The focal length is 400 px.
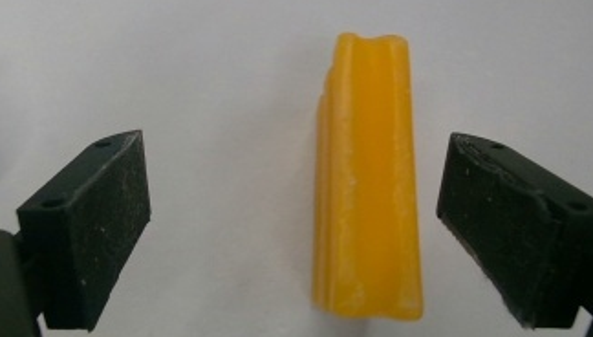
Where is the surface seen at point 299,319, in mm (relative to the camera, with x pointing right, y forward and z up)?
(1, 191, -72)

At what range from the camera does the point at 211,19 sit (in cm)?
23.8

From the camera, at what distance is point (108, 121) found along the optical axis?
0.21 meters

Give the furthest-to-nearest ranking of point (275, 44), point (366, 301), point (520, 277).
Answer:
point (275, 44), point (366, 301), point (520, 277)

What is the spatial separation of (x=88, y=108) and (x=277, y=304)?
14.8 cm

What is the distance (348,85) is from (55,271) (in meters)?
0.12

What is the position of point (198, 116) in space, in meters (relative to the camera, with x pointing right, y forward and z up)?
(-0.055, 0.219, 0.029)

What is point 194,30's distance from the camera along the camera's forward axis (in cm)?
23.5

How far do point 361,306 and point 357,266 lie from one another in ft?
0.04

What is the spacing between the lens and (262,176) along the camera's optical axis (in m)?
0.21

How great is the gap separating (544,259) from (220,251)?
151 millimetres

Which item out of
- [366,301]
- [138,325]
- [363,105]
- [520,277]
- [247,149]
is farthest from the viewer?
[247,149]

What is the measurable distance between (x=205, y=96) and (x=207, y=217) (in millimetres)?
69

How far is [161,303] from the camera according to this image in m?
0.19

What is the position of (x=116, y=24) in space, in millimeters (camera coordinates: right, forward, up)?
(-110, 233, 87)

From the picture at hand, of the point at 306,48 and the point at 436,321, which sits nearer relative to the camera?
the point at 436,321

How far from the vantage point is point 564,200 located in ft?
0.25

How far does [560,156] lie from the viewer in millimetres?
227

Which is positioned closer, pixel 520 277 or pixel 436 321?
pixel 520 277

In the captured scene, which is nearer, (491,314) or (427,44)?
(491,314)

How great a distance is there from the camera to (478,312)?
0.651 feet

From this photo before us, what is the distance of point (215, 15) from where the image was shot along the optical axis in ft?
0.78

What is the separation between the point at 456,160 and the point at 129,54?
0.654 ft
